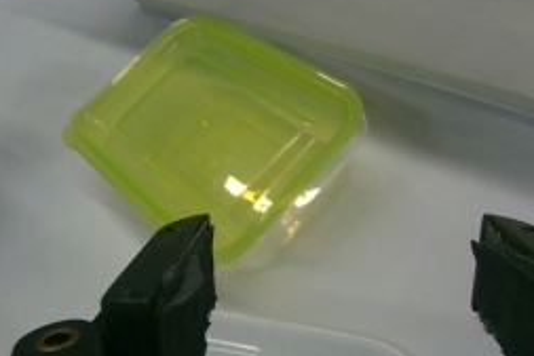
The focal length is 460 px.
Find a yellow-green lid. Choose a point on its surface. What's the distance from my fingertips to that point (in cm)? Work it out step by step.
Where the fingertips would meet: at (341, 247), depth: about 11.2 cm
Yellow-green lid: at (212, 131), depth: about 27.7 cm
Forward = object depth - fingertip depth = 27.7 - 11.2 = 16.5 cm
Right of the fingertips: about -6.5 cm
Down from the fingertips: about -6.0 cm
Straight-line distance = sqrt(forward^2 + right^2 + down^2) = sqrt(16.5^2 + (-6.5)^2 + (-6.0)^2) = 18.7 cm
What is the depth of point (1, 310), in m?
0.280
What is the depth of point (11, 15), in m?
0.432
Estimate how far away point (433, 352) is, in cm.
20.3
